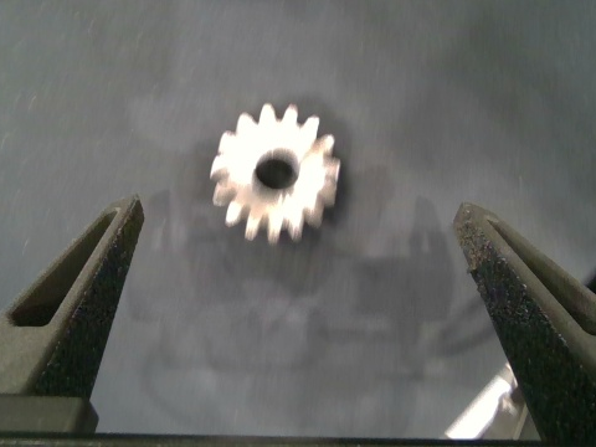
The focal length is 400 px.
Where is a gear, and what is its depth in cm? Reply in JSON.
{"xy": [263, 185], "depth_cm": 13.8}
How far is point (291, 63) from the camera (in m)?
0.151
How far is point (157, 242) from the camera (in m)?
0.159
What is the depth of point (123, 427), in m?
0.172
